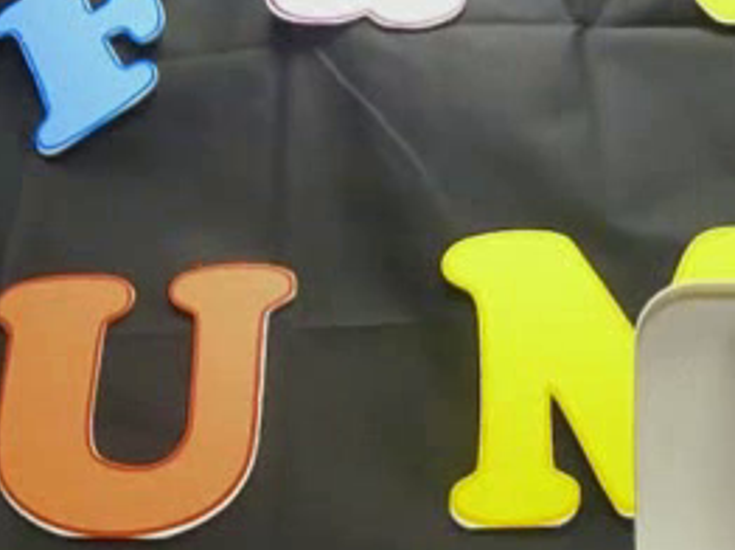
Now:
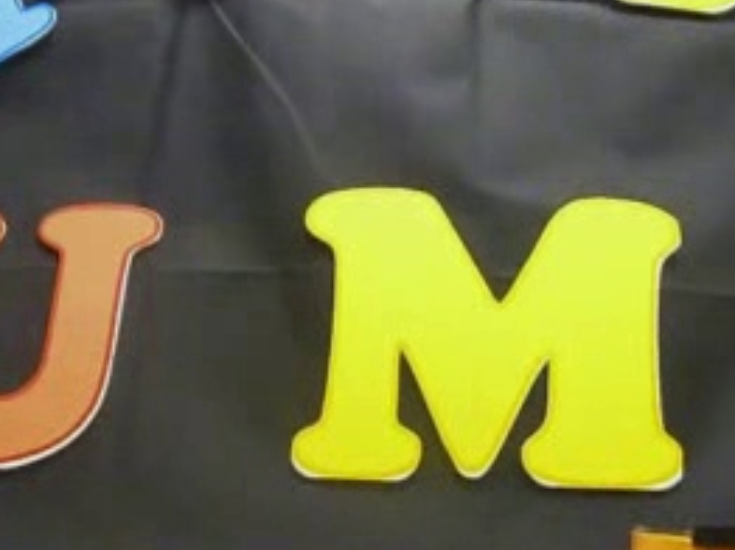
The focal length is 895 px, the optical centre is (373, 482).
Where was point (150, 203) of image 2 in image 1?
[281, 260]
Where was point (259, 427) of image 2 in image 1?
[416, 480]
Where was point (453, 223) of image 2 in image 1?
[590, 261]
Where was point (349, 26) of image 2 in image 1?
[457, 67]
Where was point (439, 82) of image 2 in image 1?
[556, 119]
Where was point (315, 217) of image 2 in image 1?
[451, 264]
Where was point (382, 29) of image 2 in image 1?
[491, 67]
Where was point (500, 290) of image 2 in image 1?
[643, 326]
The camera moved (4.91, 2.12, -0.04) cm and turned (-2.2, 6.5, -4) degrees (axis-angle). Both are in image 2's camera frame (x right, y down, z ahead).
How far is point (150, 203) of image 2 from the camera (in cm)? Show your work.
Same point in image 1: (281, 260)
Lens distortion: too large to triangulate
Estimated depth ≈ 75.0 cm
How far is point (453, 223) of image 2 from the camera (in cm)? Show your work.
Same point in image 1: (590, 261)
Lens distortion: too large to triangulate
Estimated depth ≈ 74.6 cm
